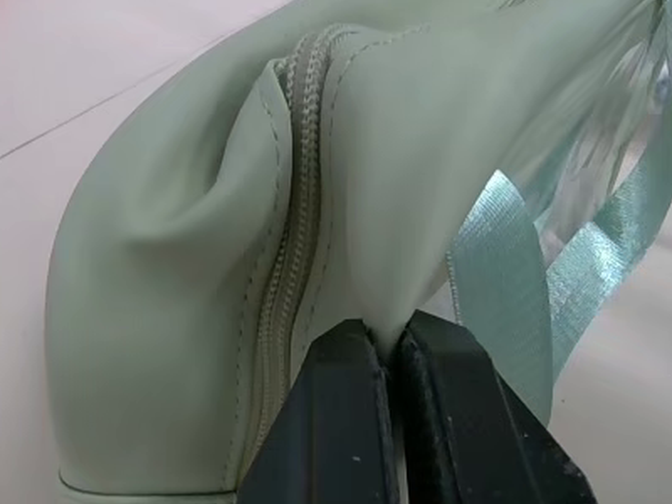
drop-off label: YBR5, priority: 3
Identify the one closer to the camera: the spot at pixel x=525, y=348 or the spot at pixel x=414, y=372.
the spot at pixel x=414, y=372
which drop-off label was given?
YBR5
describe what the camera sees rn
A dark two-jaw gripper is pinching a pale green zippered bag on a light surface, with shiny teal ribbon-like strips off to the right.
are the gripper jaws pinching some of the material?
Yes, the dark jaws have a fold of it pinched between them.
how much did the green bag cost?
Can't tell the price from a photo.
